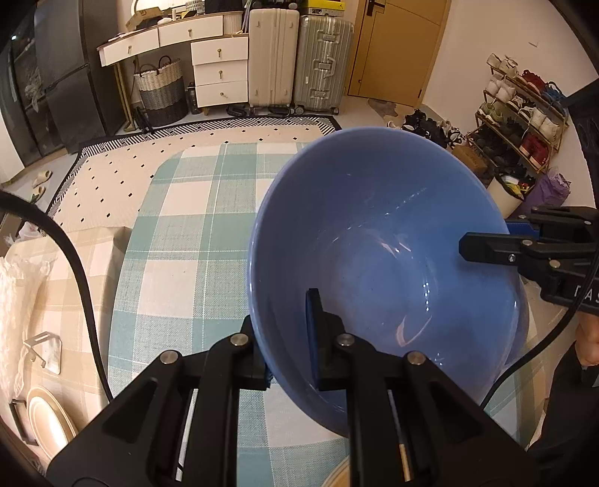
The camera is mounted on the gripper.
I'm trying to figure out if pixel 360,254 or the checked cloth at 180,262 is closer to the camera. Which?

pixel 360,254

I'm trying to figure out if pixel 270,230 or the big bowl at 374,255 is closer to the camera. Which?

pixel 270,230

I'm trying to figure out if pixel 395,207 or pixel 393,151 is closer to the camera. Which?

pixel 393,151

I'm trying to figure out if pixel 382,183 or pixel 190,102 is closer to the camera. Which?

pixel 382,183

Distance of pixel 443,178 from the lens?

6.6 inches

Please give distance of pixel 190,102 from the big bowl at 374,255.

82.7 inches

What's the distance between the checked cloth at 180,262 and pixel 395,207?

12.1 inches

